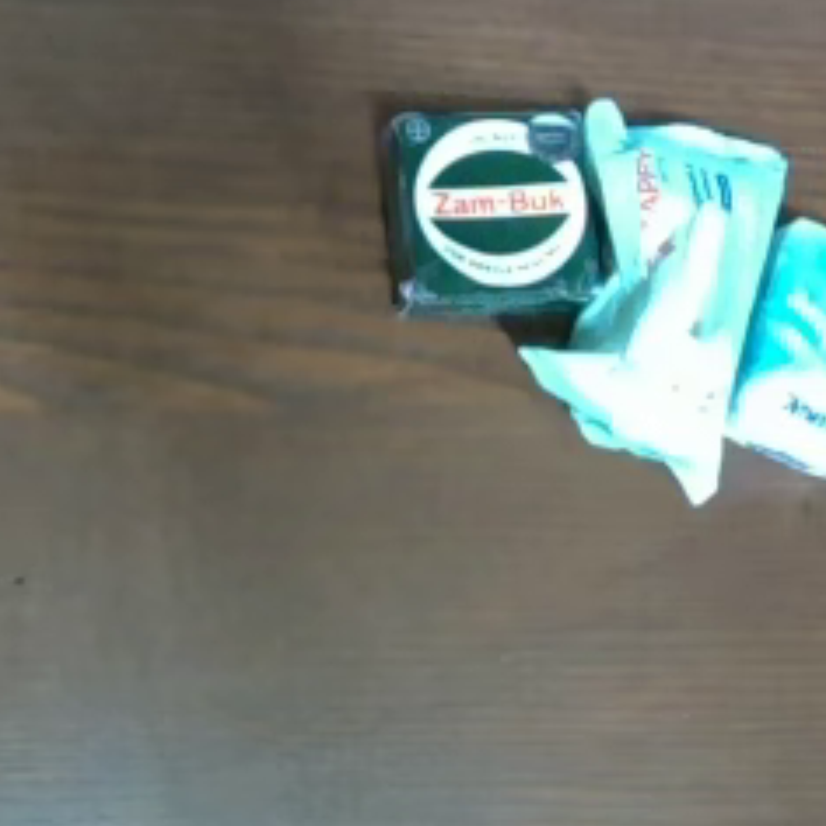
What's the dark green Zam-Buk tin's width? Answer: 6.4 cm
